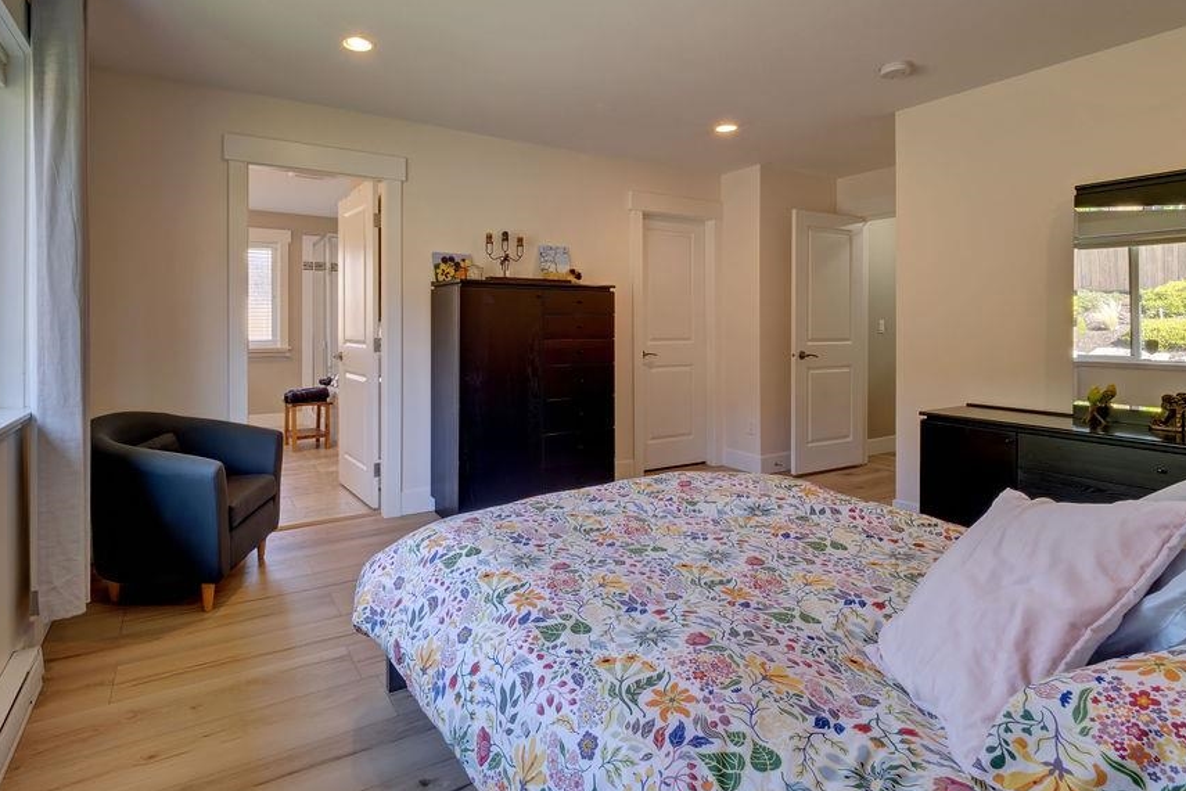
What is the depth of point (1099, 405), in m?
2.422
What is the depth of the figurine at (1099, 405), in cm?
246.2
